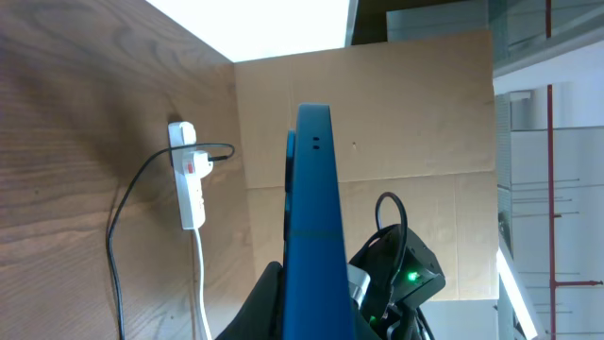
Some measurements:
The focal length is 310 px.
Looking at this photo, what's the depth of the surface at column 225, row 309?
75.4 cm

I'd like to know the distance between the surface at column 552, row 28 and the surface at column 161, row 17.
300.5 cm

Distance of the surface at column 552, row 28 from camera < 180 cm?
no

